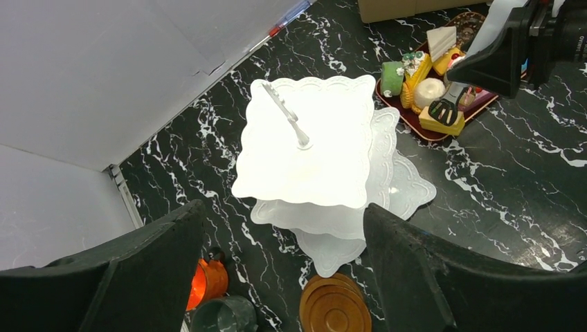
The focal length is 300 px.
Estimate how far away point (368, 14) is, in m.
0.61
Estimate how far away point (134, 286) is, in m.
0.08
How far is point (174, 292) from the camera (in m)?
0.11
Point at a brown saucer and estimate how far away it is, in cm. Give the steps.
Location: (337, 312)
Edges: (306, 308), (367, 308)
Apparent size = 367 − 306 = 61 px
Actual size ≈ 9.7 cm
Distance from the camera = focal length × actual size ÷ apparent size = 300 × 9.7 ÷ 61 = 47.7 cm
